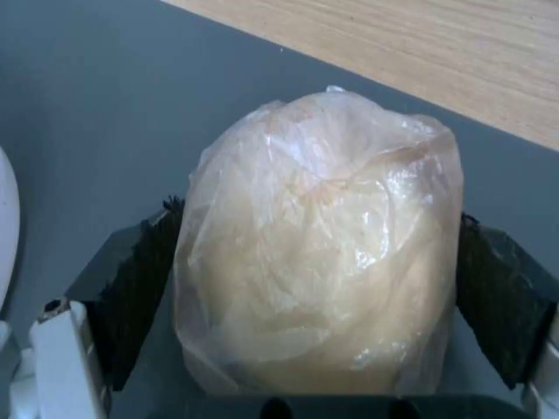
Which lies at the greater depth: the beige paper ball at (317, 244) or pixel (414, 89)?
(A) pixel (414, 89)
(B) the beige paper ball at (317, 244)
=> (A) pixel (414, 89)
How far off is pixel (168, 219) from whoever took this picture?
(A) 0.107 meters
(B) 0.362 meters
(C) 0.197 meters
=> (A) 0.107 meters
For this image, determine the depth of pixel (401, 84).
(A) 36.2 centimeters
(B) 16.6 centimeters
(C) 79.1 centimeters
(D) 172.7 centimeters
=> (B) 16.6 centimeters
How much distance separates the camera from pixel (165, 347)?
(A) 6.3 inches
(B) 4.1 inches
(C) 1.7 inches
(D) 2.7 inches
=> (B) 4.1 inches
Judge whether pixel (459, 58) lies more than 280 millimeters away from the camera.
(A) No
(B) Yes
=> (A) No
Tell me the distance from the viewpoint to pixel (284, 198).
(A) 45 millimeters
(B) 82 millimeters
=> (B) 82 millimeters
